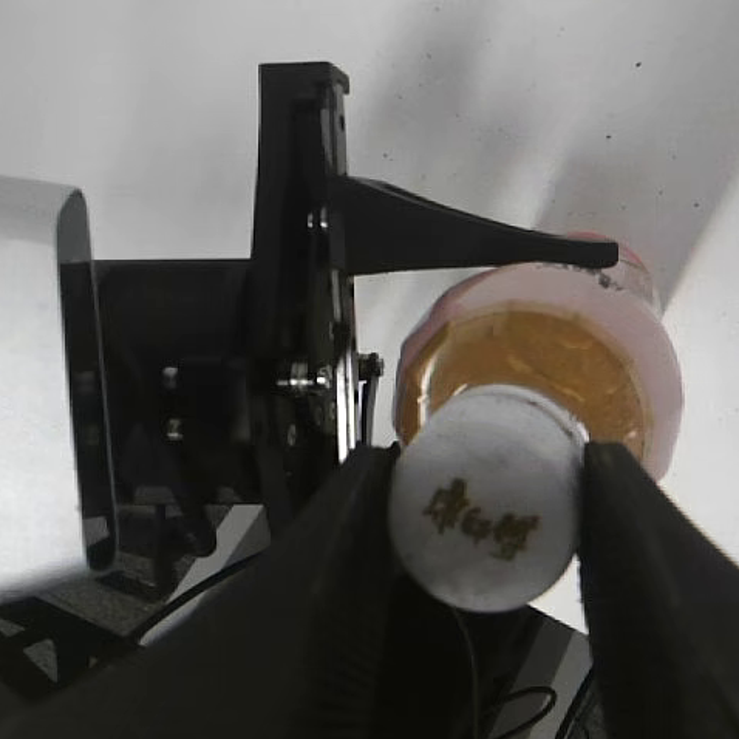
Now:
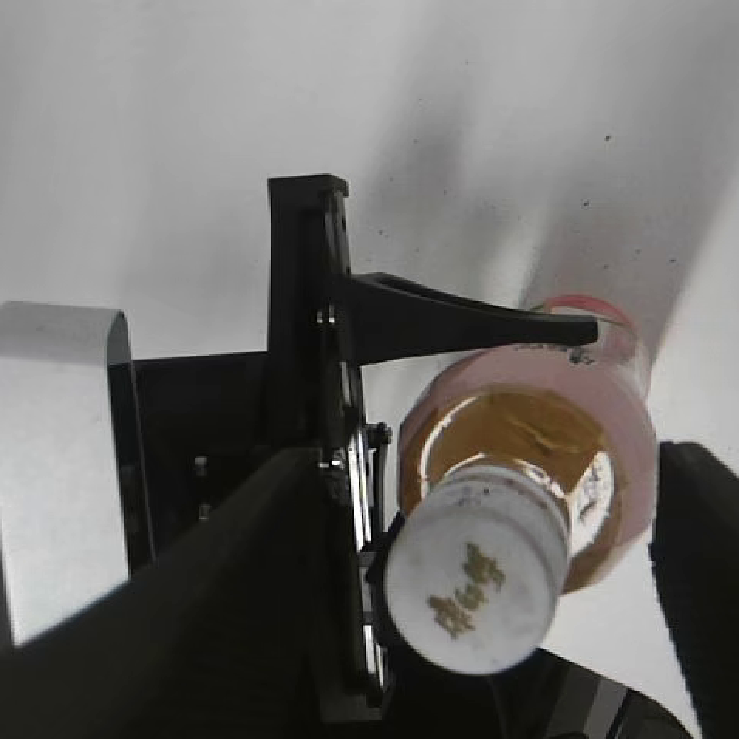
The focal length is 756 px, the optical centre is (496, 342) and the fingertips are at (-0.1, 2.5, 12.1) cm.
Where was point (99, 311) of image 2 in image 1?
[50, 186]
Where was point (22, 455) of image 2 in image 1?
out of view
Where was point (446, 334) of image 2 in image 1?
[452, 249]
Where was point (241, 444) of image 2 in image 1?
[217, 355]
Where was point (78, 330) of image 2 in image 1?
[25, 202]
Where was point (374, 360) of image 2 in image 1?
[369, 271]
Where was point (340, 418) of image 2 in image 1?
[329, 339]
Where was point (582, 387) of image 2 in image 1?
[609, 312]
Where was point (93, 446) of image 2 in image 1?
[38, 336]
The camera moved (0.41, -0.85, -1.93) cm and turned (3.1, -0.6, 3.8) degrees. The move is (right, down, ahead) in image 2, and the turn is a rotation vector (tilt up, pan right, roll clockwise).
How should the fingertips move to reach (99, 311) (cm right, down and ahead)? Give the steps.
In image 1: (50, 186)
Lens distortion: small
With the camera's turn undone = (50, 186) rotated by (-3.1, 0.6, -3.8) degrees = (56, 258)
Disparity in y = 258 - 311 = -53 px
Pixels from centre = 258 - 342 = -84 px
Depth = (focal length * move down - pixels from centre * move ahead) / disparity = (756 * (-0.85) - (-84) * (-1.93)) / (-53) = (-642.6 - 162.12) / (-53) = -804.72 / (-53) = 15.2 cm
Right of the camera = (x - centre x) * depth / focal length = (99 - 496) * 15.2 / 756 = -8.0 cm
Down from the camera = (y - centre y) * depth / focal length = (311 - 342) * 15.2 / 756 = -0.6 cm
From the fingertips = (right, down, depth) - fingertips = (-8.0, -0.6, 15.2) - (-0.1, 2.5, 12.1) = (-7.9, -3.1, 3.1) cm
Between the fingers? no
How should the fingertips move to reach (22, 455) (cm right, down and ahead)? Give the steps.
In image 1: out of view, so can't triangulate
Estimated depth ≈ 12.7 cm
Right of the camera = (x - centre x) * depth / focal length = (22 - 496) * 12.7 / 756 = -8.0 cm
Down from the camera = (y - centre y) * depth / focal length = (455 - 342) * 12.7 / 756 = 1.9 cm
From the fingertips = (right, down, depth) - fingertips = (-8.0, 1.9, 12.7) - (-0.1, 2.5, 12.1) = (-7.9, -0.6, 0.6) cm
Between the fingers? no
